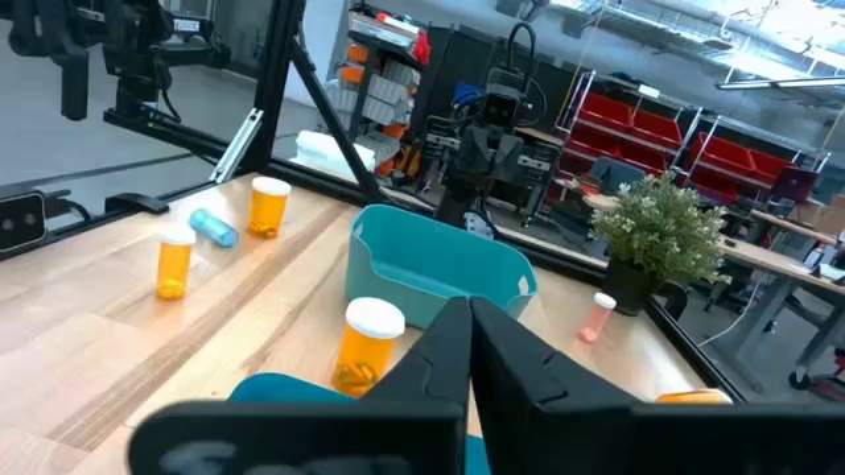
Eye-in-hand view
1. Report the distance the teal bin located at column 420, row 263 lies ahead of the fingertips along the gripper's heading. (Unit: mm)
408mm.
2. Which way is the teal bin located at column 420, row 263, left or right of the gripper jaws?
Left.
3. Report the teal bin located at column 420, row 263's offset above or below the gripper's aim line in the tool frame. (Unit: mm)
166mm down.
